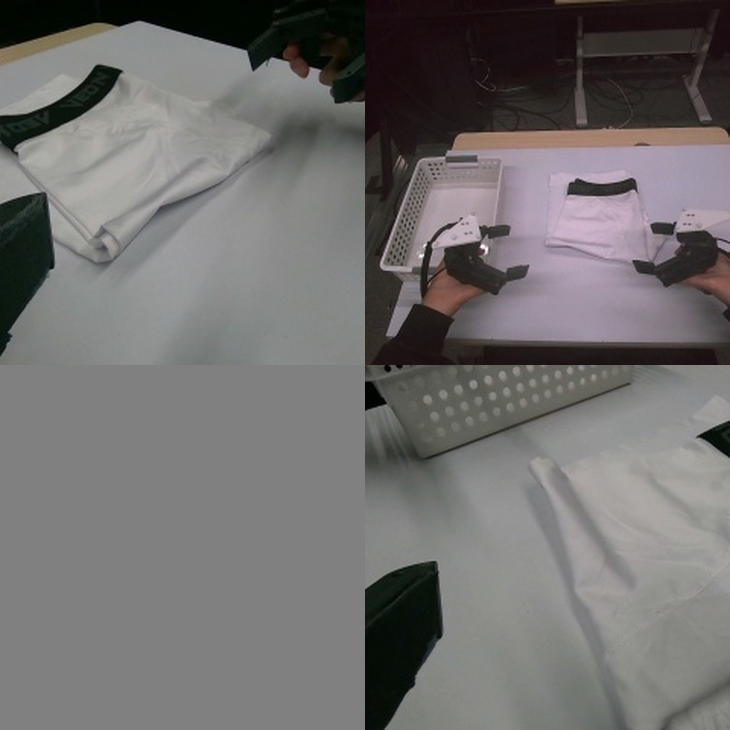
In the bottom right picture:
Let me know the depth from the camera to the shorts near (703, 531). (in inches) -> ~8.1 inches
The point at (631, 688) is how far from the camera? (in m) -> ~0.142 metres
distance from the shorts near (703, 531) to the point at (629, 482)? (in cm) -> ~7.5 centimetres
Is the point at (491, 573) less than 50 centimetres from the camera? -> Yep
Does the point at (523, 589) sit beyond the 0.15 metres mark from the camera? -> Yep
